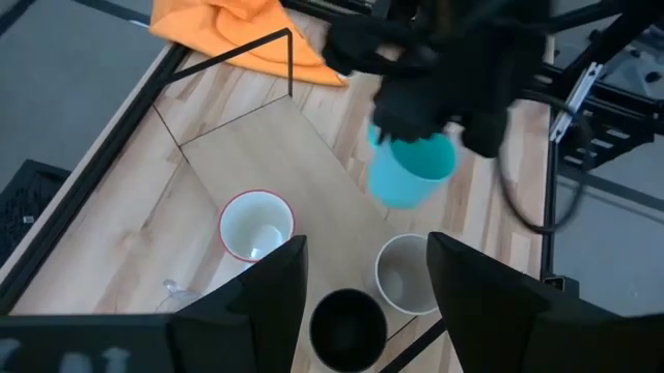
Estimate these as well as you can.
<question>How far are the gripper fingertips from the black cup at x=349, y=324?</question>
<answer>Approximately 27.3 cm.</answer>
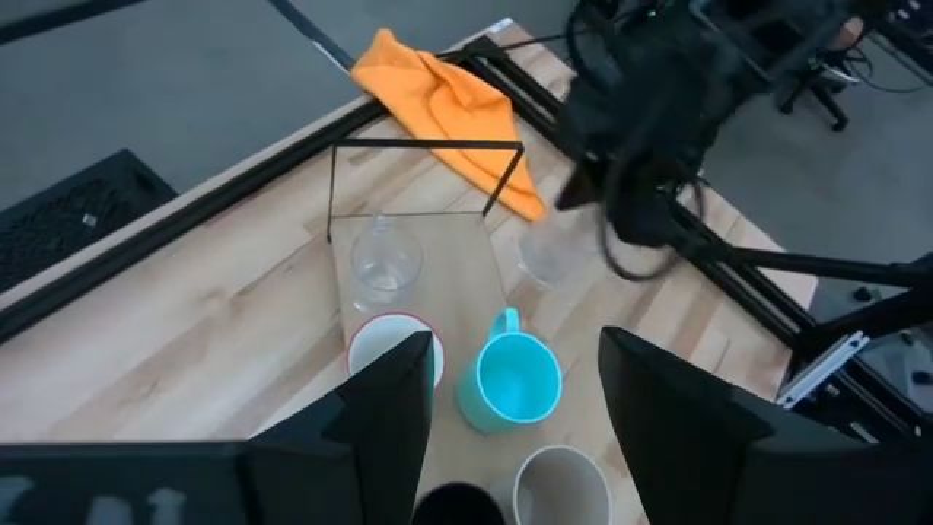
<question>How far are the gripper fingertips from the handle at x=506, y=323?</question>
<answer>Approximately 37.6 cm.</answer>
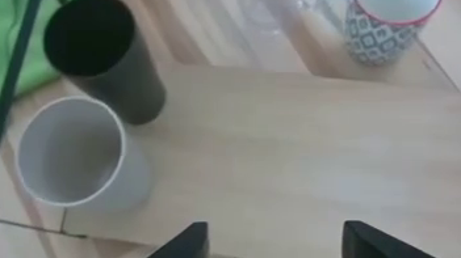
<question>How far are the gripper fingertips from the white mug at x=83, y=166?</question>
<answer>Approximately 32.0 cm.</answer>
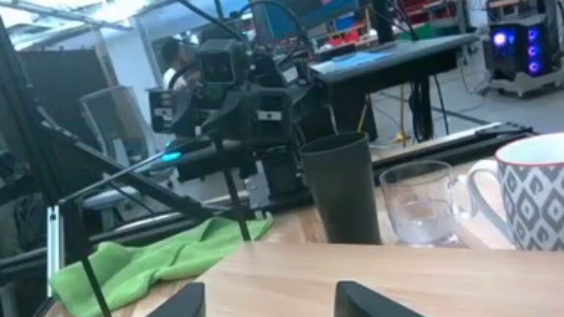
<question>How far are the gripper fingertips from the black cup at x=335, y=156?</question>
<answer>Approximately 41.9 cm.</answer>
